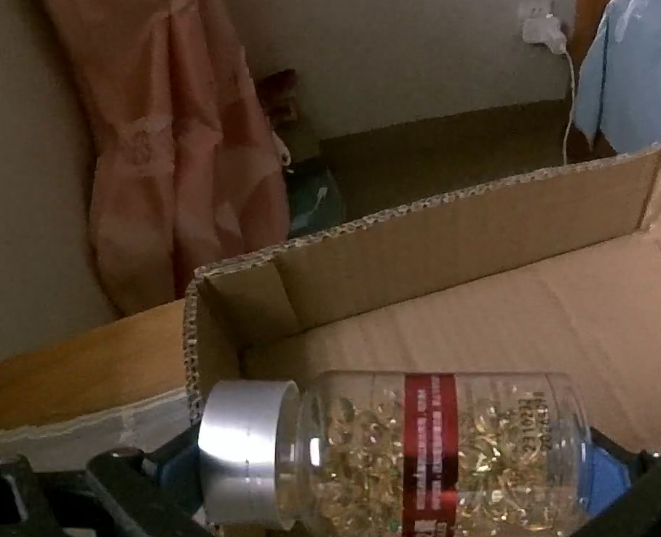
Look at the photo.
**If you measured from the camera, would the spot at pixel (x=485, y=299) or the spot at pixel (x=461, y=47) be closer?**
The spot at pixel (x=485, y=299).

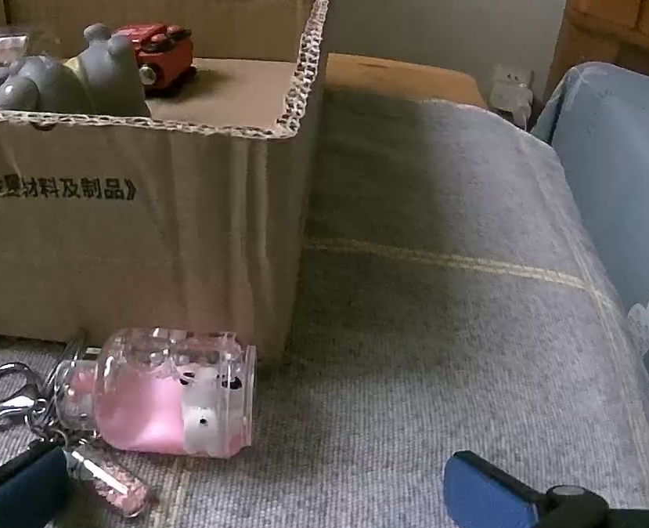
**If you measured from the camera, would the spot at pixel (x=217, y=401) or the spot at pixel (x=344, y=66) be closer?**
The spot at pixel (x=217, y=401).

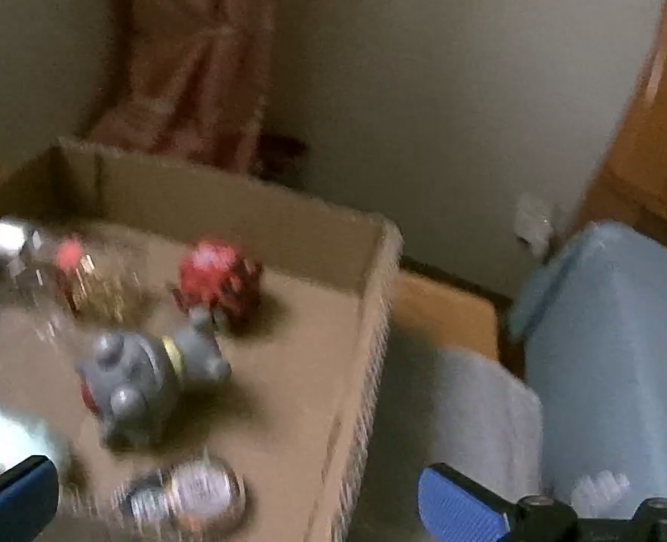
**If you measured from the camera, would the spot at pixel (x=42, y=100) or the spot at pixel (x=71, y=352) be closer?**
The spot at pixel (x=71, y=352).

